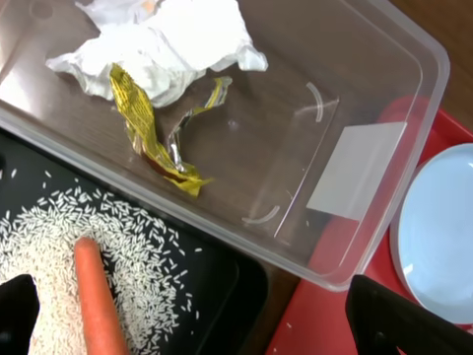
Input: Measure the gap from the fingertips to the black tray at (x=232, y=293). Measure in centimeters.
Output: 20.6 cm
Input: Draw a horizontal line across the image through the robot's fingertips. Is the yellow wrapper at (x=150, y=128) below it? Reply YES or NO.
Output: NO
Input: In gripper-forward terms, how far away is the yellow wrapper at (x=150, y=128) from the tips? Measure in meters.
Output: 0.147 m
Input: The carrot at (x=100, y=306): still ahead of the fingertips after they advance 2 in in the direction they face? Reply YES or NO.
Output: YES
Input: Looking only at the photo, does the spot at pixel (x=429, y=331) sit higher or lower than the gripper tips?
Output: lower
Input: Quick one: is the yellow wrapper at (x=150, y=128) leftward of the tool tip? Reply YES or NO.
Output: YES
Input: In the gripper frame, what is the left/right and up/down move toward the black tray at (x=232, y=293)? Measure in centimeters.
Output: right 3.4 cm / down 14.6 cm
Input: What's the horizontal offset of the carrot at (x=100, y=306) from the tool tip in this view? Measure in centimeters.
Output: left 6.9 cm
